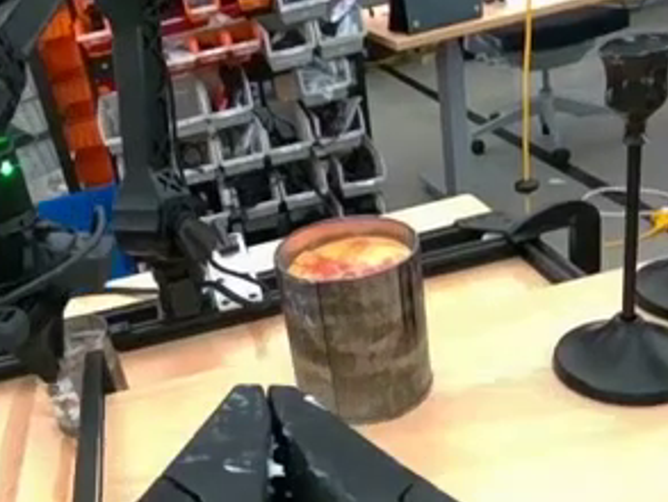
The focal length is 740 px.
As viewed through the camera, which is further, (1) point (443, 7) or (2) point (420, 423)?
(1) point (443, 7)

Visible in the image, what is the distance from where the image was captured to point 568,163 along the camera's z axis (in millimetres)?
3205

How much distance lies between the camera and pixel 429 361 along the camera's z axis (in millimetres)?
427

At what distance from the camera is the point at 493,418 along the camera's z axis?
39.7 centimetres

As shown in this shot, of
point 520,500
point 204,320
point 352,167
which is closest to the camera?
point 520,500

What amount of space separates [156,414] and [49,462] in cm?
26.1

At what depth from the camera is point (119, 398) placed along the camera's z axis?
0.450 metres

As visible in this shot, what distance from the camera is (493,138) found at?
140.55 inches

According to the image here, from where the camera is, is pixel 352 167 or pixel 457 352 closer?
pixel 457 352

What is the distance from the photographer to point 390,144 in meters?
3.678

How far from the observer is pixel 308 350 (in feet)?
1.298

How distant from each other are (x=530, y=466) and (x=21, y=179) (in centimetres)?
40.9

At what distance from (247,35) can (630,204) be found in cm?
211.5

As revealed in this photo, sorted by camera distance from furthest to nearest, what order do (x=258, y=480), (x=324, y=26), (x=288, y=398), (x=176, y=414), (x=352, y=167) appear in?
(x=352, y=167) → (x=324, y=26) → (x=176, y=414) → (x=288, y=398) → (x=258, y=480)

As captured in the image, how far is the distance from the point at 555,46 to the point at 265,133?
126.2 cm

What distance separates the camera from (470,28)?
2.394m

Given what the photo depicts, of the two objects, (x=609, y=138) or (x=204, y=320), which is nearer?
(x=204, y=320)

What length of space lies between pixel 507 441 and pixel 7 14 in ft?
1.525

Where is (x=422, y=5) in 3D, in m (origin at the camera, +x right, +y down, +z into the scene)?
(0.254, -0.740, 2.376)

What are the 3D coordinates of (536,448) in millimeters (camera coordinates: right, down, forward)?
(95, 95, 374)

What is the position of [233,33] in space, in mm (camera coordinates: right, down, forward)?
(-322, -686, 2357)

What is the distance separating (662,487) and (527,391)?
0.277 ft

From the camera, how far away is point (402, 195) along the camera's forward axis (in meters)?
3.118
